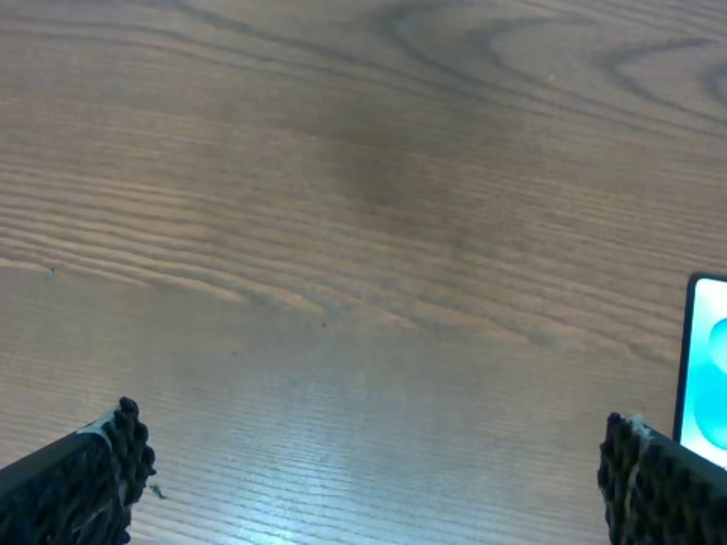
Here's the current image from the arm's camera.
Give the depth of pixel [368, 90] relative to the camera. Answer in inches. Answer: ~16.2 inches
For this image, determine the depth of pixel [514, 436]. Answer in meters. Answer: ~0.369 meters
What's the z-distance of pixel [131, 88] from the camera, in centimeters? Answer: ~41.2 centimeters
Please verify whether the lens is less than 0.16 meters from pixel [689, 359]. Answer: no
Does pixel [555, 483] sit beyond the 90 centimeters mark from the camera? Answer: no
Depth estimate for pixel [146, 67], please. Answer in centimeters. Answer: ~41.5 centimeters
